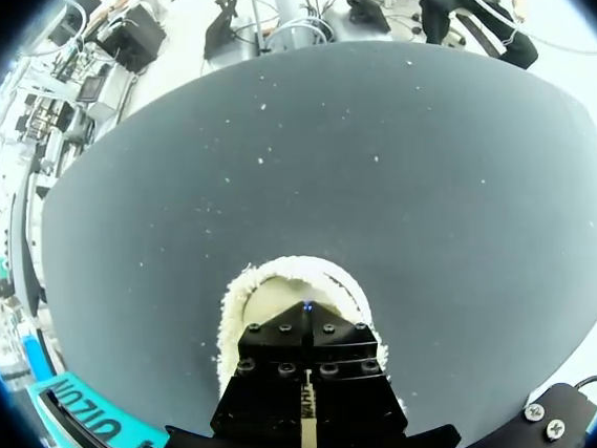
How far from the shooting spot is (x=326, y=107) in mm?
135

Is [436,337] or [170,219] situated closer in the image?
[436,337]

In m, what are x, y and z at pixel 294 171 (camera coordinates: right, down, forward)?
(-0.003, -0.032, 0.134)

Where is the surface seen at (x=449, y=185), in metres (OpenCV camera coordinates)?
(0.098, -0.026, 0.118)

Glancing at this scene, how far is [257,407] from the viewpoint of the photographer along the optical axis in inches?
1.89

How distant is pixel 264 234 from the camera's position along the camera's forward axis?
5.26 inches

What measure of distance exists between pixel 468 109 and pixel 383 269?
14.4 centimetres

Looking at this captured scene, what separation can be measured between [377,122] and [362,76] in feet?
0.14

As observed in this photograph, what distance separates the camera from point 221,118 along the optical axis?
0.15 meters

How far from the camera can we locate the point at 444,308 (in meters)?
0.11

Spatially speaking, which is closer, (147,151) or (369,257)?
(369,257)

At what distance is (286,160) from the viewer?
0.14 metres

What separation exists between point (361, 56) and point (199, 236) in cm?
18.5

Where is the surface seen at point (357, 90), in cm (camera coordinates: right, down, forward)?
(4.1, -9.5, 13.3)

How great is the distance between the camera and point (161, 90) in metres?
1.09

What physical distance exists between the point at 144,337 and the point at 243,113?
0.678 ft

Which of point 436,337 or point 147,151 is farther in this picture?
point 147,151

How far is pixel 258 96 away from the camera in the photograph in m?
0.14

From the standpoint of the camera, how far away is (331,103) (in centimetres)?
13.5

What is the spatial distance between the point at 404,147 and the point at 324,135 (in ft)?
0.17
